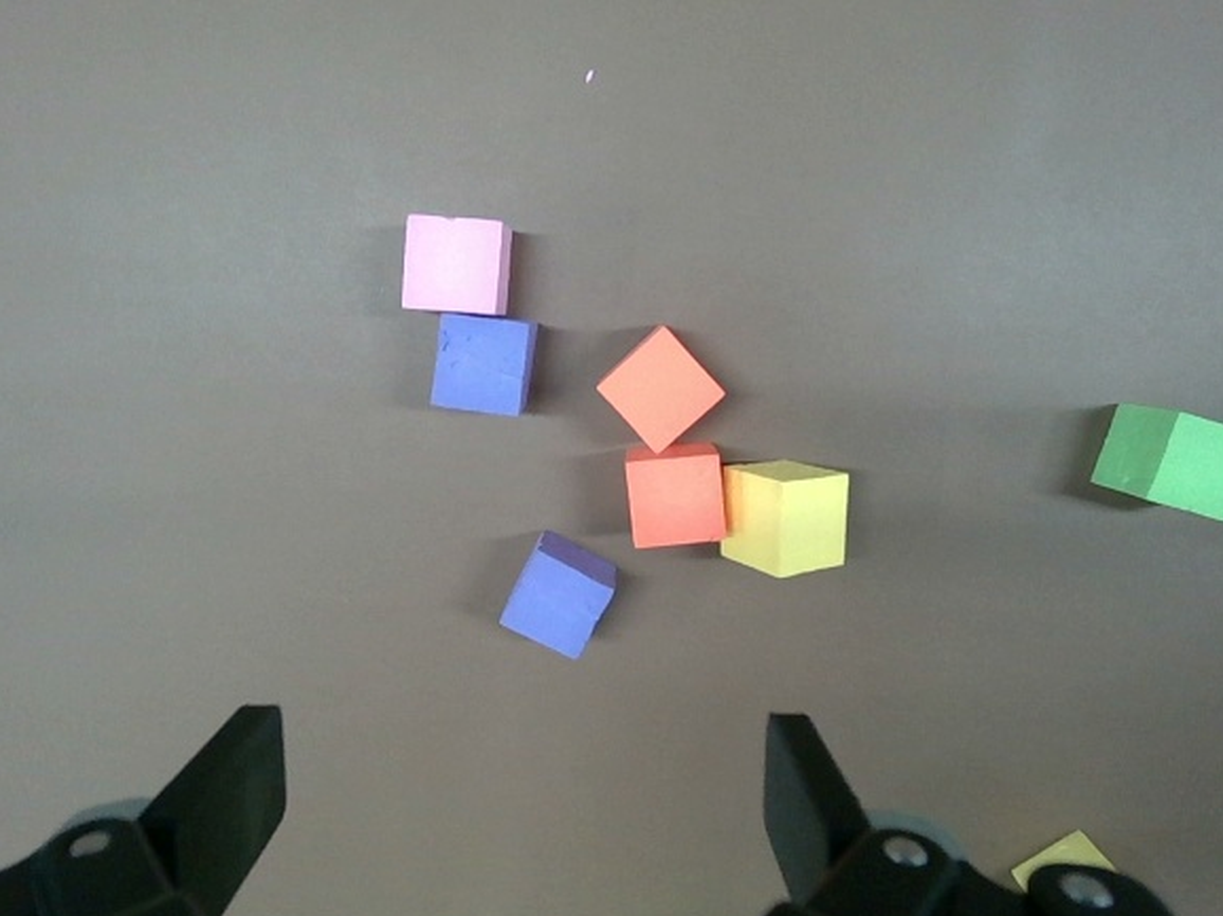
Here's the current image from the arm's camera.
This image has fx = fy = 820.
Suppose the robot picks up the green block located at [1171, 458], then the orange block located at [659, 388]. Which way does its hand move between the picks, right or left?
Left.
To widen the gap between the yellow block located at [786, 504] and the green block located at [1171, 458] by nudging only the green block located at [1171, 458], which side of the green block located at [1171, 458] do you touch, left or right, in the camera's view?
Left.
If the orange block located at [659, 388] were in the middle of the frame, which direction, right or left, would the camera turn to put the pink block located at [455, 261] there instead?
Left.
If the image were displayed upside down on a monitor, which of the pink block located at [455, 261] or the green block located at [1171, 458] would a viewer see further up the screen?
The green block.
